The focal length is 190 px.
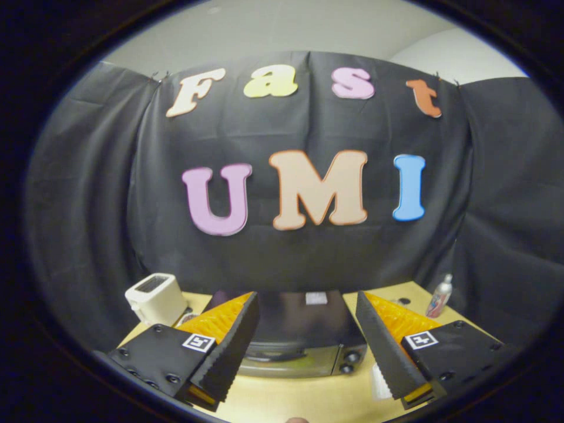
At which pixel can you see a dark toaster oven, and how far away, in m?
(300, 332), 0.304 m

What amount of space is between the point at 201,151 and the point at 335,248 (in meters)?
0.69

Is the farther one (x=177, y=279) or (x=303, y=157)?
(x=177, y=279)

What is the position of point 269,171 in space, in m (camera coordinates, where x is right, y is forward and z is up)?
(-0.049, 0.689, 0.165)

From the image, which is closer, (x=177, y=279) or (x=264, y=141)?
(x=264, y=141)

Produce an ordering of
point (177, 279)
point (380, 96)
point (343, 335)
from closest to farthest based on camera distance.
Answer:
point (343, 335) → point (380, 96) → point (177, 279)

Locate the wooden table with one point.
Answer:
(306, 399)

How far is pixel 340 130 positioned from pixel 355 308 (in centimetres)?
76.4

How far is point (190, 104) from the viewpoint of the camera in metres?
0.67

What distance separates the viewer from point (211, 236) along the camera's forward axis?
0.74 m

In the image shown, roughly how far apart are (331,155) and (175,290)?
2.630ft

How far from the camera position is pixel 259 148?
68.1 centimetres

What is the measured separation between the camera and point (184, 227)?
74.7 centimetres

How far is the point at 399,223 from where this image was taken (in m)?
0.69

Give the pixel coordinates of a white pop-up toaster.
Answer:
[156,298]

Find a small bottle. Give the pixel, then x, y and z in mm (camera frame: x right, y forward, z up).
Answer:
[439, 296], at (476, 386, -305)

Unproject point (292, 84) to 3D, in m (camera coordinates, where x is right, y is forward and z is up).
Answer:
(0.016, 0.636, 0.610)

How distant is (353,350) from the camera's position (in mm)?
245

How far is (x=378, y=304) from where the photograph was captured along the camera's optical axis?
0.345ft

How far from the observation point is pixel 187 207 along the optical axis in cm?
73.3

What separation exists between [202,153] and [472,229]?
1321 millimetres
